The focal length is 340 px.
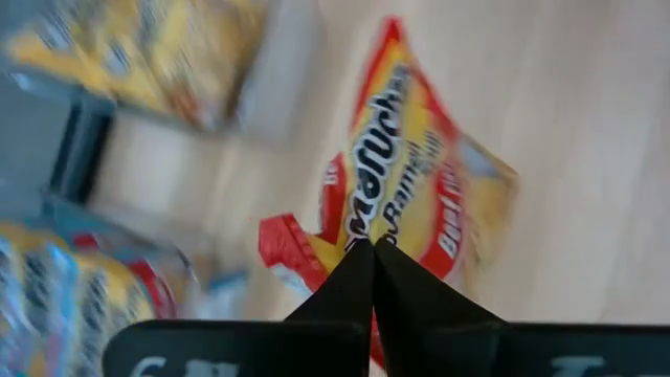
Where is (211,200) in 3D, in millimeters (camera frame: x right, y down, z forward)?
(-120, 8, 323)

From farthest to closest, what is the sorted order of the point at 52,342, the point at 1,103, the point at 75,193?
the point at 1,103 → the point at 75,193 → the point at 52,342

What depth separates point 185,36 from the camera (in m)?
0.280

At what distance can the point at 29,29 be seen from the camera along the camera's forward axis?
0.287 meters

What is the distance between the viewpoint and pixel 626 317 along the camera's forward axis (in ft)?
0.759

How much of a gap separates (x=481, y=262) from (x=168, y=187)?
295 mm

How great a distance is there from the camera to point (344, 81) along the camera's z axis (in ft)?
0.975

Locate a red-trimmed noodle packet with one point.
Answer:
[420,172]

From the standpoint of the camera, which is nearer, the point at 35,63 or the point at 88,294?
the point at 88,294

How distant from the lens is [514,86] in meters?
0.261

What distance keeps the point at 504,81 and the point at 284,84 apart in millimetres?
186

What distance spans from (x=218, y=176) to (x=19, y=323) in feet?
0.583

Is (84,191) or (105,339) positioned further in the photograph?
(84,191)

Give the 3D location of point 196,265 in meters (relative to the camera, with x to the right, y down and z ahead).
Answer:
(-0.122, 0.063, 0.291)

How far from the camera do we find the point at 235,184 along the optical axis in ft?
1.042

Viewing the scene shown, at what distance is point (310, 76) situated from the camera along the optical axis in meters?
0.306

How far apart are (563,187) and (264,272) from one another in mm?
250

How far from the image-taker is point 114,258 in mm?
254
